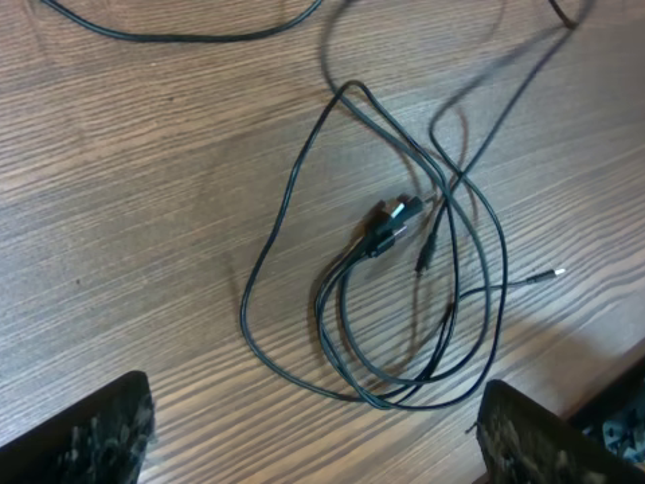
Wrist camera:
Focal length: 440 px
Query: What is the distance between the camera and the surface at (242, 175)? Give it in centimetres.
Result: It's 27.1 centimetres away.
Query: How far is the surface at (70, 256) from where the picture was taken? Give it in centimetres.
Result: Estimated at 23.6 centimetres.
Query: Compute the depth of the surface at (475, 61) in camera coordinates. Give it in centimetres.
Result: Depth: 33.8 centimetres.
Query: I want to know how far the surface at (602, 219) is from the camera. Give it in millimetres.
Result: Around 421 millimetres.
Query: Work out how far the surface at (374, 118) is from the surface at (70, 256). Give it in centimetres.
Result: 20.9 centimetres or so.
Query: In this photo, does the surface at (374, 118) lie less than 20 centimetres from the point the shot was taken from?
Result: No
